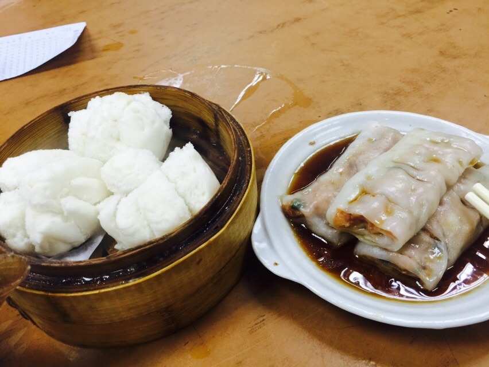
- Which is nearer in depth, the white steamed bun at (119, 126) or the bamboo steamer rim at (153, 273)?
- The bamboo steamer rim.
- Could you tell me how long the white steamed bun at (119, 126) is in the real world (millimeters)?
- 67 mm.
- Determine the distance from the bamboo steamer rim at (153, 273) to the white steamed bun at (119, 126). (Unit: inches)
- 4.4 in.
